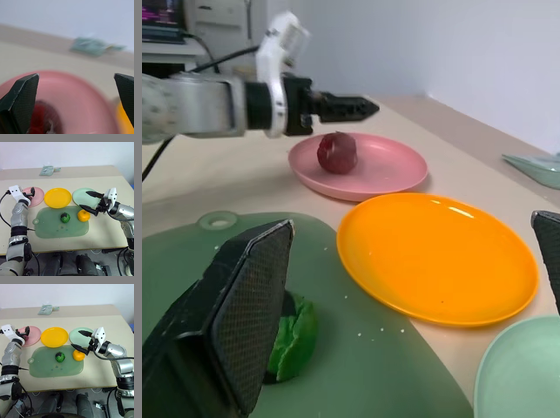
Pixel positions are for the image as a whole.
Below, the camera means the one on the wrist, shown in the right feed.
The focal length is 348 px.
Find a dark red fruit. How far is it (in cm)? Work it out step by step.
Location: (337, 152)
Endpoints: (337, 132), (337, 174)
Size in pixels = 174 − 132 = 42 px
True size ≈ 5.5 cm
Depth = focal length × true size / size in pixels = 348 × 5.5 / 42 = 45.6 cm
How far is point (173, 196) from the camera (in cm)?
38.7
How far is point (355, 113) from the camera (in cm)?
41.1
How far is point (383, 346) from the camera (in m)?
0.254
